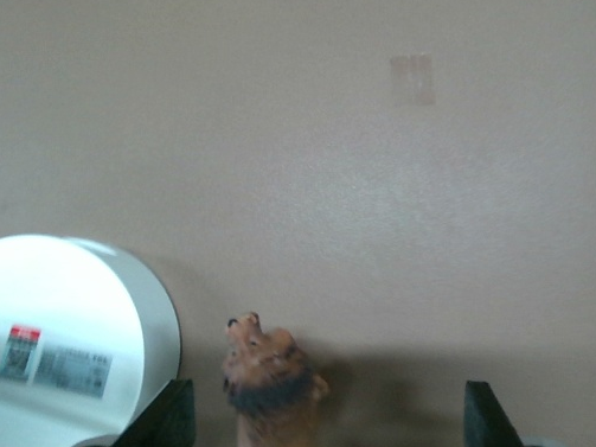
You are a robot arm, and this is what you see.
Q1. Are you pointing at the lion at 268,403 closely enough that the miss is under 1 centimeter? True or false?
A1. false

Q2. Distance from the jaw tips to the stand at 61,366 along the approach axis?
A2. 4.6 centimeters

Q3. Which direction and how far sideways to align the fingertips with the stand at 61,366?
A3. left: 12.8 centimeters

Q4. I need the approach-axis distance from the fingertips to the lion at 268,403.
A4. 0.8 centimeters

